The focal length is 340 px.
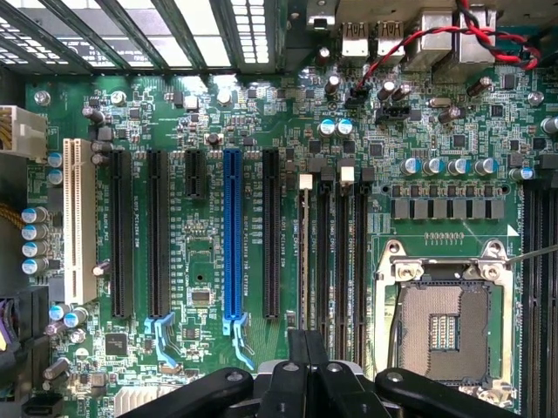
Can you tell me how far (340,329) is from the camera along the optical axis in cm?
18.9

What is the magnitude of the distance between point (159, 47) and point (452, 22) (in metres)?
0.141

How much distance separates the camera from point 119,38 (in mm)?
154

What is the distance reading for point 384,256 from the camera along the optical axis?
19.0 centimetres

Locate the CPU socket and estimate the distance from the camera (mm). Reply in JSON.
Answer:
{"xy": [445, 327], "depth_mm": 190}

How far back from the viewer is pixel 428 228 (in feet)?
0.622

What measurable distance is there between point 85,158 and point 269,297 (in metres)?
0.122

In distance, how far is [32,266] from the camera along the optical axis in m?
0.181

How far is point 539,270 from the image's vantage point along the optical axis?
187 mm

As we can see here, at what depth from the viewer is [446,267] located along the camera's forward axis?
0.189 metres

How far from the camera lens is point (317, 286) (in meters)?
0.189

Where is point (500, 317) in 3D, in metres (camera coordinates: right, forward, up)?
(0.125, 0.191, -0.059)

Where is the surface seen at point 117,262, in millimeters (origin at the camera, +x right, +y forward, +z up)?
(-87, 184, -27)

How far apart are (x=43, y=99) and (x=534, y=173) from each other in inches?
10.81

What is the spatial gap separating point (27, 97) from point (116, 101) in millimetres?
50
